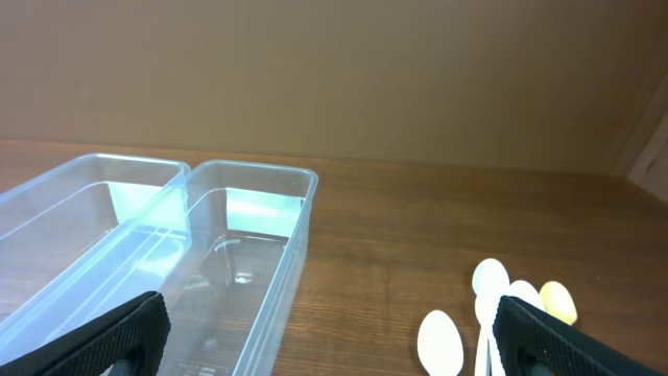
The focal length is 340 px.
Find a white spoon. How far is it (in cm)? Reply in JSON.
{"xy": [439, 339], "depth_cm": 28.6}
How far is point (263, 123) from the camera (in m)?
0.616
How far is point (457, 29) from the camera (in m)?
0.519
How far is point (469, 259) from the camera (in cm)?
40.0
